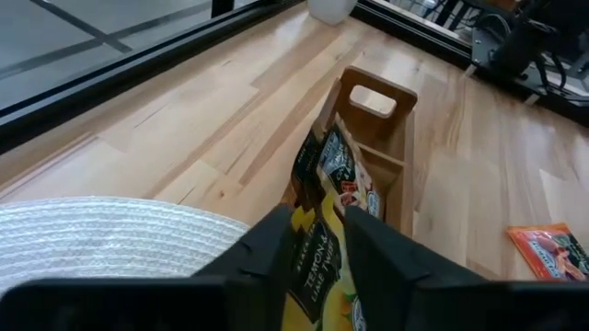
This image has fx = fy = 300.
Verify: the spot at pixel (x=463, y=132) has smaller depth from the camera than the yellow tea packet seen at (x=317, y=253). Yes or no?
no
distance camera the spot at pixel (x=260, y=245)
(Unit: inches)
It's 2.8 in away.
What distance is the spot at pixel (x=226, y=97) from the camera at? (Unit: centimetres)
29.2 cm, roughly.
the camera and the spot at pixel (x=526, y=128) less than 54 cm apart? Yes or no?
yes
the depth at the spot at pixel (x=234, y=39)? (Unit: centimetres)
About 37.4 cm from the camera.
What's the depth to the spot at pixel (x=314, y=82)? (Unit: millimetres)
Looks like 355 mm.
